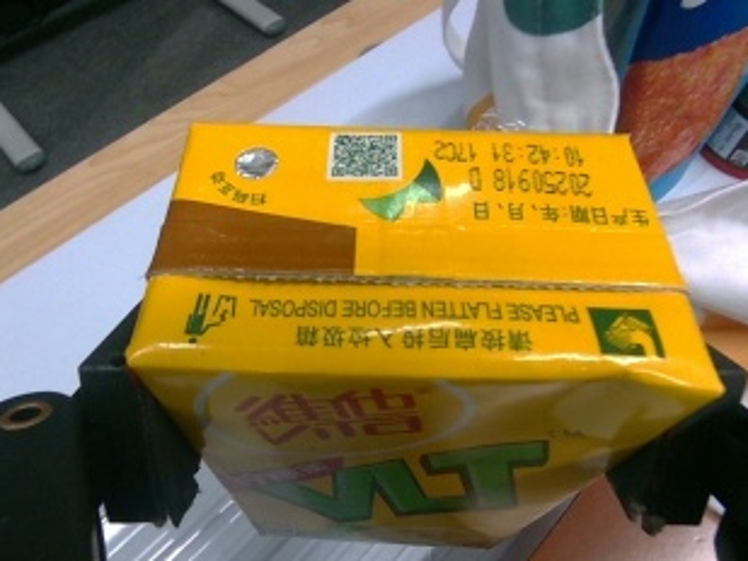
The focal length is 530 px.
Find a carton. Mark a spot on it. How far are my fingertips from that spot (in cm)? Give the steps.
Where the fingertips would meet: at (383, 299), depth ≈ 11.2 cm
Carton: at (417, 344), depth ≈ 6.3 cm
Forward = object depth - fingertip depth = 6.3 - 11.2 = -4.9 cm
Right of the fingertips ≈ 0.0 cm
Down from the fingertips ≈ 0.5 cm
Total distance = √(forward² + right² + down²) = √((-4.9)² + 0.0² + 0.5²) = 4.9 cm
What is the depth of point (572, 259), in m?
0.07
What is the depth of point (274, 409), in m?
0.07
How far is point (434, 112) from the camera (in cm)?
36.2
